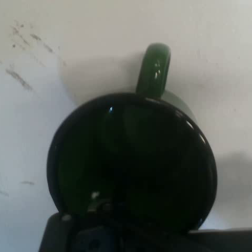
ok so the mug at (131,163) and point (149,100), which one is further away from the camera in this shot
Looks like the mug at (131,163).
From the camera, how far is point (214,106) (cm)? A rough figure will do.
The depth is 23 centimetres.
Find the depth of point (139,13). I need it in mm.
The depth is 219 millimetres.
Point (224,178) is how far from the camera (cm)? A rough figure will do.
Depth: 24 centimetres.
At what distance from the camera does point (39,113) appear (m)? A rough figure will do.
Its depth is about 0.25 metres.
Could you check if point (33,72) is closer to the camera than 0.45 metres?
Yes
